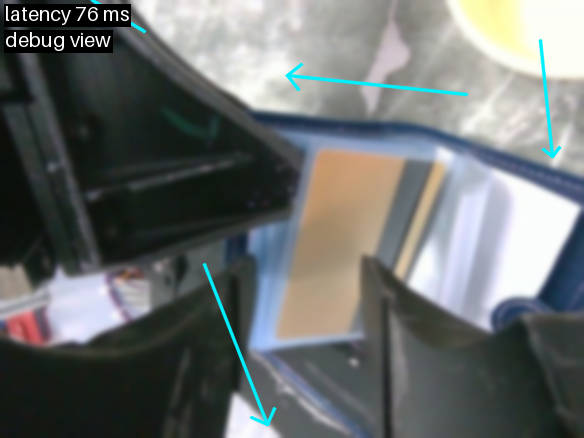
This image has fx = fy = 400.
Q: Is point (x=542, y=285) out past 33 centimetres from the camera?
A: No
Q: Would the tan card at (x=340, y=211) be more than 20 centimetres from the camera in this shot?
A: No
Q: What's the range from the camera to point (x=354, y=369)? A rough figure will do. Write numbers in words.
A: Twenty-two centimetres
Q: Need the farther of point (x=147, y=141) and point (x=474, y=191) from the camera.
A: Point (x=474, y=191)
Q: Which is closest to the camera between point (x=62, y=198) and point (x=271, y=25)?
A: Point (x=62, y=198)
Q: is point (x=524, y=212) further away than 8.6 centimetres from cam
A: Yes
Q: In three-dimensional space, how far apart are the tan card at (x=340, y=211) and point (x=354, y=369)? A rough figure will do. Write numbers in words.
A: Twelve centimetres
